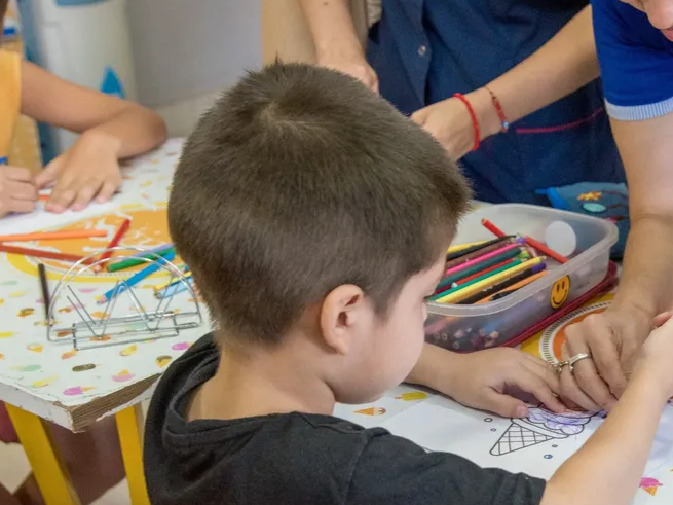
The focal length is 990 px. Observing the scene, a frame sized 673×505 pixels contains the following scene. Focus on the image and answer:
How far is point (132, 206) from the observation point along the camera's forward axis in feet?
5.02

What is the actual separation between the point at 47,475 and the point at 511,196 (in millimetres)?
769

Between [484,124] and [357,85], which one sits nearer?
[357,85]

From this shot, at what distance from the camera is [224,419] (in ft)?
2.47

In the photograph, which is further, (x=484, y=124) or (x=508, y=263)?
(x=484, y=124)

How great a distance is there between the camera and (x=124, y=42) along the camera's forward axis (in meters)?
2.98

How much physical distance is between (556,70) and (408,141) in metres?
0.67

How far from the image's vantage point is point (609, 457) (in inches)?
28.9

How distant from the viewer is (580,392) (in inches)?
34.8

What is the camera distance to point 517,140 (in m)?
1.48

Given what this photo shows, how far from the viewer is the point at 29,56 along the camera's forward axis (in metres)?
2.77

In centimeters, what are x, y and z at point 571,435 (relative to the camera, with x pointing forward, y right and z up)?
(85, 21, -16)

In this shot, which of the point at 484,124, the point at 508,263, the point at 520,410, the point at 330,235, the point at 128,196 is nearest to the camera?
the point at 330,235

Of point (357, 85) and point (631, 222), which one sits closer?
point (357, 85)

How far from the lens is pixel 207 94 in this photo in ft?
12.1

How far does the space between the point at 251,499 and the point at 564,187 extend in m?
0.80

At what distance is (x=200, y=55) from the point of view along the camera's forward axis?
3.63 meters

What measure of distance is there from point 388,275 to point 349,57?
0.75 meters

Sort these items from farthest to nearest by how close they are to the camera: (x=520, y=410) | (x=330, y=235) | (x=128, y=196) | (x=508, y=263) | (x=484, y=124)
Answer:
1. (x=128, y=196)
2. (x=484, y=124)
3. (x=508, y=263)
4. (x=520, y=410)
5. (x=330, y=235)

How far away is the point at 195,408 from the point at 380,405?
0.19m

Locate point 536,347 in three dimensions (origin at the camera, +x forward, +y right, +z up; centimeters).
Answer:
(102, 21, -10)

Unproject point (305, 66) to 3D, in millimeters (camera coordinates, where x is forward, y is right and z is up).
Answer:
(801, -25, 151)

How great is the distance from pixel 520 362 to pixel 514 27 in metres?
0.68
